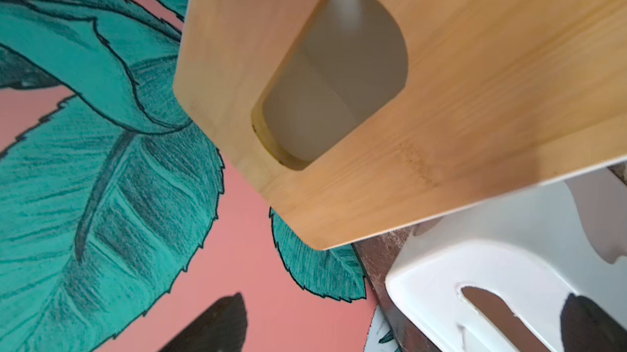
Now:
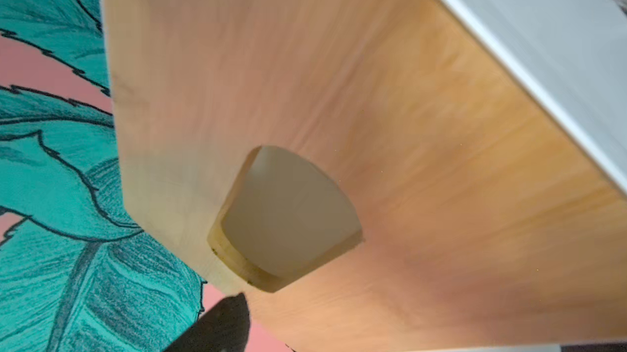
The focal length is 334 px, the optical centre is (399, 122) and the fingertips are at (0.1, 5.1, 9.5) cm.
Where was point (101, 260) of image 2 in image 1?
[135, 149]
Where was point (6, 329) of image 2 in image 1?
[51, 189]
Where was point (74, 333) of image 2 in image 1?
[106, 208]
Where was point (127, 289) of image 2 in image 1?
[154, 181]
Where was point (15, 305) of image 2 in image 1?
[60, 169]
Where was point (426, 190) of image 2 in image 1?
[474, 18]
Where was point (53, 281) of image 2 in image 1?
[93, 157]
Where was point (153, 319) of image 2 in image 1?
[173, 214]
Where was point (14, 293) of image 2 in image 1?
[60, 158]
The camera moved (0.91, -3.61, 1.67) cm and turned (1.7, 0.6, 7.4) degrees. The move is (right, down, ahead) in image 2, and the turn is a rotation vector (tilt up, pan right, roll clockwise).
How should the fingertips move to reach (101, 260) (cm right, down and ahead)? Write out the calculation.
Match in image 1: (135, 149)
Lens distortion: small, but non-square pixels can throw off triangulation
Depth by eye ≈ 22.2 cm
Right of the camera ≈ -19.9 cm
Down from the camera ≈ 8.6 cm
Offset = (right, down, depth) - fingertips = (-19.9, 8.6, 22.2) - (0.1, 5.1, 9.5) = (-20.0, 3.5, 12.7) cm
Between the fingers? no
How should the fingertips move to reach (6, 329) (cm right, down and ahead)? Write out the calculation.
Match in image 1: (51, 189)
Lens distortion: small, but non-square pixels can throw off triangulation
Depth by eye ≈ 18.7 cm
Right of the camera ≈ -22.2 cm
Down from the camera ≈ 10.9 cm
Offset = (right, down, depth) - fingertips = (-22.2, 10.9, 18.7) - (0.1, 5.1, 9.5) = (-22.3, 5.8, 9.2) cm
Between the fingers? no
